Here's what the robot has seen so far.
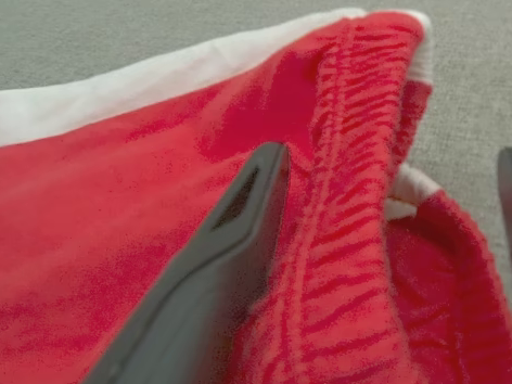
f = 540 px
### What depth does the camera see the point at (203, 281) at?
0.081 metres.

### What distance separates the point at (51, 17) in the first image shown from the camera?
0.355 metres.

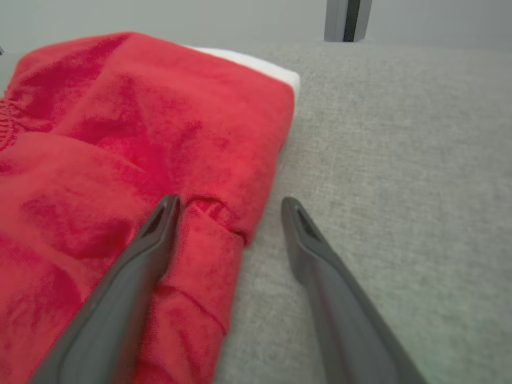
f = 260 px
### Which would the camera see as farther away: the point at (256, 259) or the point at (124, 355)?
The point at (256, 259).

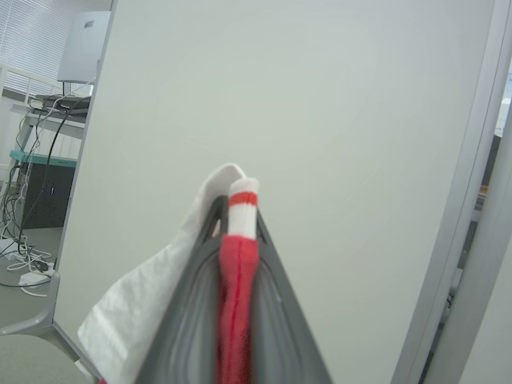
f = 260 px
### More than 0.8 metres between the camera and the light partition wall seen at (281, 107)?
No.

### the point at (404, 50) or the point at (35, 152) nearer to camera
The point at (404, 50).

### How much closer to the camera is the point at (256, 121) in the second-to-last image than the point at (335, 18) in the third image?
0.382 metres.

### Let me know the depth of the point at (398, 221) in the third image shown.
0.415 metres.

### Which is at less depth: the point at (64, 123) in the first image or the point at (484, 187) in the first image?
The point at (484, 187) in the first image.

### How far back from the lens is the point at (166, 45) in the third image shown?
0.694 metres.

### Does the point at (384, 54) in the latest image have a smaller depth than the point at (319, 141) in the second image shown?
No.

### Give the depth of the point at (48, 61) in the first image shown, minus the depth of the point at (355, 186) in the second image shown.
0.190 metres.

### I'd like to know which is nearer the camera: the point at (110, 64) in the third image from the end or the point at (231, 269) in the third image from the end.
The point at (231, 269) in the third image from the end.

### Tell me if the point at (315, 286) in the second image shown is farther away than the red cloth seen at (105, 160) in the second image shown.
No.

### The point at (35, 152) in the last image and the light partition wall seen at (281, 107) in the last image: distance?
1.525 metres.

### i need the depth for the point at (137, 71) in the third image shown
0.745 metres.

